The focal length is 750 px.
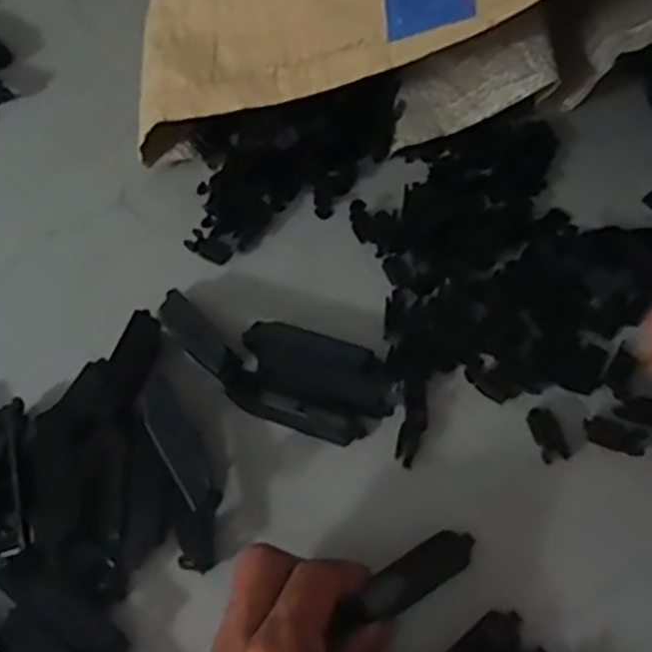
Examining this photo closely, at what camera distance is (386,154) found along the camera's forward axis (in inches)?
19.48

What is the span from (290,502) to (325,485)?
1.9 cm

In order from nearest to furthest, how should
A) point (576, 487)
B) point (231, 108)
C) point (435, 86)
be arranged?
point (576, 487) → point (231, 108) → point (435, 86)

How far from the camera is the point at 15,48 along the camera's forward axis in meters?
0.563

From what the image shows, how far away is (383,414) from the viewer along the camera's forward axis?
15.60 inches

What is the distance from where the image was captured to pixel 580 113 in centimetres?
51.3

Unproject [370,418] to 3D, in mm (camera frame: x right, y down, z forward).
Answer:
(23, 48, 401)

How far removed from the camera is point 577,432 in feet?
1.298

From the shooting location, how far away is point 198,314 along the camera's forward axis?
418 mm

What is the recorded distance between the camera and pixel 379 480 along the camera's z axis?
38.6 cm

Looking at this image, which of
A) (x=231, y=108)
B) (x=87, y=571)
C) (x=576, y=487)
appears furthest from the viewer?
(x=231, y=108)

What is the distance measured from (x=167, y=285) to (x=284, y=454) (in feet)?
0.410

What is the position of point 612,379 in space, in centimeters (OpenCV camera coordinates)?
(15.2, 2.8, 40.7)

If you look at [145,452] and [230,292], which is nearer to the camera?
[145,452]

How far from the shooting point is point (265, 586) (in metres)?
0.313

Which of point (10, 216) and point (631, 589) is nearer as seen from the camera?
point (631, 589)

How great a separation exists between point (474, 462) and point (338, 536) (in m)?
0.078

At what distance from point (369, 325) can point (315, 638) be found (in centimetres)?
18.3

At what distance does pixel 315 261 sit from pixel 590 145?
0.685 ft

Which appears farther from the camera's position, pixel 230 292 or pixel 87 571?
pixel 230 292

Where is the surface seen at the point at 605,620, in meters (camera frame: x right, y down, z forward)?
(0.125, 0.131, 0.355)

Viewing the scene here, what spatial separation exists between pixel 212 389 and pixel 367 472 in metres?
0.093

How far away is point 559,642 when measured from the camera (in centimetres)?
34.6
